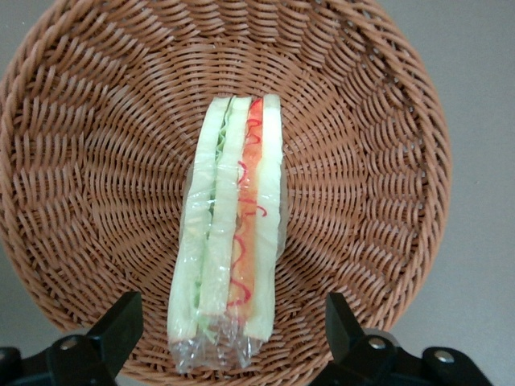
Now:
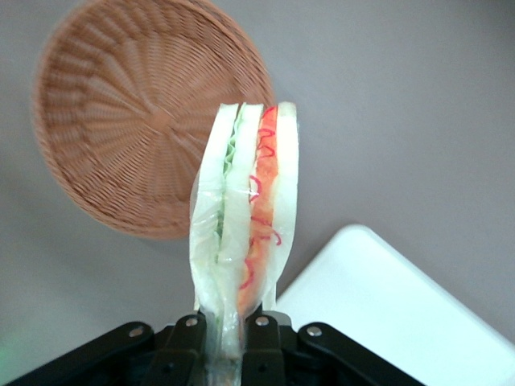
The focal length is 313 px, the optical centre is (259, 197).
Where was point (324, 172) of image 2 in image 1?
[450, 312]
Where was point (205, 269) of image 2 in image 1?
moved
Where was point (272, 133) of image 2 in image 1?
moved
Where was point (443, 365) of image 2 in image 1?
out of view
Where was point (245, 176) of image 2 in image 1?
moved
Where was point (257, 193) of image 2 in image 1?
moved
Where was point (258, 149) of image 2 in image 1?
moved
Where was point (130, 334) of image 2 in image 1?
on the gripper
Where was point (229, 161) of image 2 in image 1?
moved
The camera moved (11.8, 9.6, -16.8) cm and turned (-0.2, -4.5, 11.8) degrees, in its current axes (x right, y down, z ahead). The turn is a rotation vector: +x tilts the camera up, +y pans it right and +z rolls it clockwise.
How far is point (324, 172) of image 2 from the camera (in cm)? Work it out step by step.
Same point in image 1: (450, 312)
Lens distortion: small
With the camera's turn undone = (450, 312) rotated by (0.2, 4.5, -11.8) degrees = (506, 271)
Parallax in x = 506 - 324 = 182 px
Pixels from centre = 506 - 259 = 247 px
Depth = (focal length * move right - pixels from centre * move ahead) / parallax = (313 * 11.8 - 247 * (-16.8)) / 182 = (3693.4 - (-4149.6)) / 182 = 7843 / 182 = 43.1 cm
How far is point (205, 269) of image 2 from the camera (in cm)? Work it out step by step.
Same point in image 1: it moved, so can't triangulate
Estimated depth ≈ 13.5 cm
